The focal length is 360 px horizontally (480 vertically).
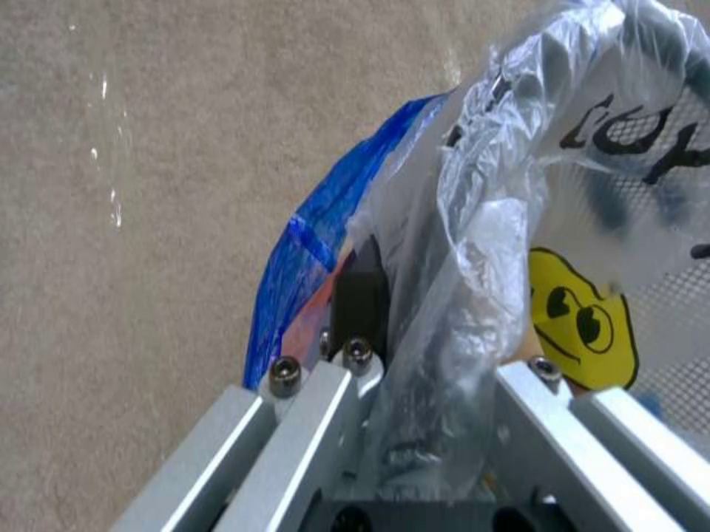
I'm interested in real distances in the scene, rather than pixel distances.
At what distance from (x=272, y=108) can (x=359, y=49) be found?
0.17 metres

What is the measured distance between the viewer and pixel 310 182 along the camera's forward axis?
18.42 inches

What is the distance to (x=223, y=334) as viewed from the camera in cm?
38.1

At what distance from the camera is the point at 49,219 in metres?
0.35

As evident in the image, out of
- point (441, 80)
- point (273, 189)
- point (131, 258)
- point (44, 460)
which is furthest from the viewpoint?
point (441, 80)

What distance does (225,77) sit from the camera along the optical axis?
0.46 m

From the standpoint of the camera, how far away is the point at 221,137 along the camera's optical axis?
0.44 metres

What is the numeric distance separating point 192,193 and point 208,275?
76mm

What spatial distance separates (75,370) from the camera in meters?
0.33

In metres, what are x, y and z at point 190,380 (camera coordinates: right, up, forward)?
(-0.163, -0.086, 0.359)

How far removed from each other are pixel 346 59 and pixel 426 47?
16.3 cm

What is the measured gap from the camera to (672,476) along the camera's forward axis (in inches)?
2.52

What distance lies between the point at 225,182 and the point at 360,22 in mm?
311

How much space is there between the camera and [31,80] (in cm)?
37.4

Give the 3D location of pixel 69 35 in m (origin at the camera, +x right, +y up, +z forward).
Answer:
(-0.319, 0.193, 0.400)

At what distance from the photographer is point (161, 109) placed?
419 mm

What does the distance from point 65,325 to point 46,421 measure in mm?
64

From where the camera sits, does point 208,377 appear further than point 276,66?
No

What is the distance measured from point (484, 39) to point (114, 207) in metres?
0.65

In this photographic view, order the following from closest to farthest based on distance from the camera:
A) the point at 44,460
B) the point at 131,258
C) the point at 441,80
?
the point at 44,460 < the point at 131,258 < the point at 441,80

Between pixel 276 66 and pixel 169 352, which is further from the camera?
pixel 276 66

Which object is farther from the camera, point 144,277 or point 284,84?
point 284,84

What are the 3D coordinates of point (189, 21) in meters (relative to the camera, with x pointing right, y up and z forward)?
(-0.211, 0.235, 0.459)
